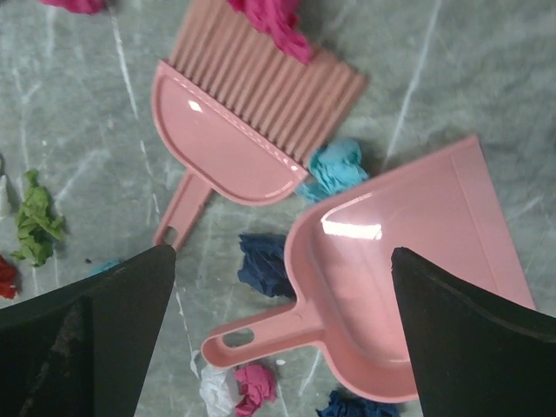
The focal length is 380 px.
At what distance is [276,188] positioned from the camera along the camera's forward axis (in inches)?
9.75

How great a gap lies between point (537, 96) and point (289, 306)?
0.180 m

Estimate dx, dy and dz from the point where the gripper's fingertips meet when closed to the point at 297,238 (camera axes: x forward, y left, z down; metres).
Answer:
(0.077, -0.011, 0.000)

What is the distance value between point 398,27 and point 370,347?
0.205m

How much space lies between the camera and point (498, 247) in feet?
0.690

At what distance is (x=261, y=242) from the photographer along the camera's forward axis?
25.2 centimetres

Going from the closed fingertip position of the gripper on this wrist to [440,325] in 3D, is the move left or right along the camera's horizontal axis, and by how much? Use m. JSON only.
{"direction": "right", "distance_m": 0.041}

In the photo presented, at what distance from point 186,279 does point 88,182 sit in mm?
114

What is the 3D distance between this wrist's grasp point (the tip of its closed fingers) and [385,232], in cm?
10.6

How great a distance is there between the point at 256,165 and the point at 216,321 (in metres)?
0.141

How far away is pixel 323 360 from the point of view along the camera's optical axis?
28.2 cm

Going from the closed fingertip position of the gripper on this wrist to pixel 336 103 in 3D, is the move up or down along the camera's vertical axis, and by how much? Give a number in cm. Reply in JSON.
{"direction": "up", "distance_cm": 7.8}

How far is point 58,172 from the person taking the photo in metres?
0.324

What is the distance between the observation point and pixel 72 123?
0.301 metres

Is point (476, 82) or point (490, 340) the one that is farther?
point (476, 82)

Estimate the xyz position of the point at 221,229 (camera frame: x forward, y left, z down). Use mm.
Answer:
(279, 41, 16)

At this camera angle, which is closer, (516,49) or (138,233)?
(516,49)

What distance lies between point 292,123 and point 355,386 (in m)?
0.170

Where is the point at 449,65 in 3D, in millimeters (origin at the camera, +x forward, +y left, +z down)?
(192, -90, -75)

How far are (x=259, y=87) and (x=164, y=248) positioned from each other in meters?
0.123

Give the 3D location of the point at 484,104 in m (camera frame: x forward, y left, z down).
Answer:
(0.191, -0.108, -0.054)

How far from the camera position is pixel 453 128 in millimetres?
200

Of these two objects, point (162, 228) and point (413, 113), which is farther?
point (162, 228)

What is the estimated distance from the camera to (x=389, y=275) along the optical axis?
0.241m

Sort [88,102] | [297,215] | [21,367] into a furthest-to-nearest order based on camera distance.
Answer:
[88,102] > [297,215] > [21,367]

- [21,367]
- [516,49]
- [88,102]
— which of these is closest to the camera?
[21,367]

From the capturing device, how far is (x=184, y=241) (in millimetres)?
296
